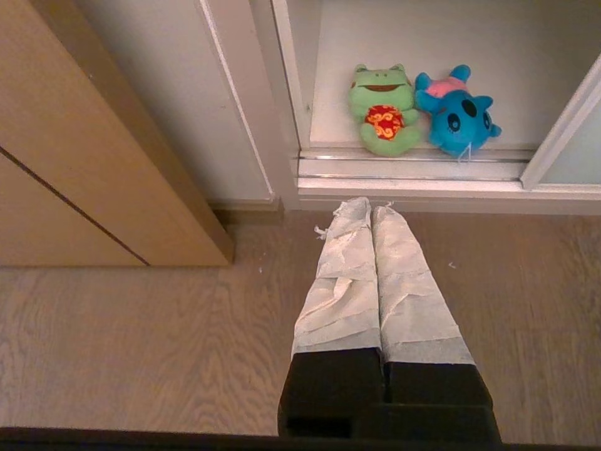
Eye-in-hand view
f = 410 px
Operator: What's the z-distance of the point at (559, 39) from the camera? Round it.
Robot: 33 inches
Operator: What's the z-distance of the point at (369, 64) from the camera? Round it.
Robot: 34 inches
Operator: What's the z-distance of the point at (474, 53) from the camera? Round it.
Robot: 34 inches
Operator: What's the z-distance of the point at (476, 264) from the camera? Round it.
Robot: 29 inches
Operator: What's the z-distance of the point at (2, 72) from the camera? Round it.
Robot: 14 inches
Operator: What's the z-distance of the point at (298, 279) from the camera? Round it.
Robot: 30 inches
